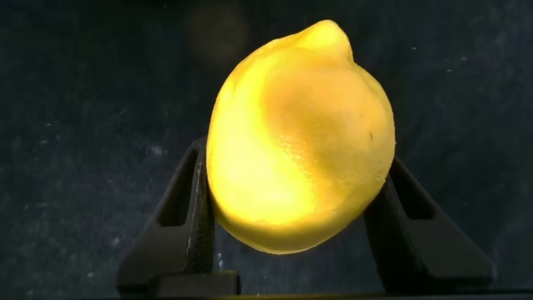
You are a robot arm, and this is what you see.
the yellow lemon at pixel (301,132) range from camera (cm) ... 7
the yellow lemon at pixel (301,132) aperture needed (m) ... 0.06
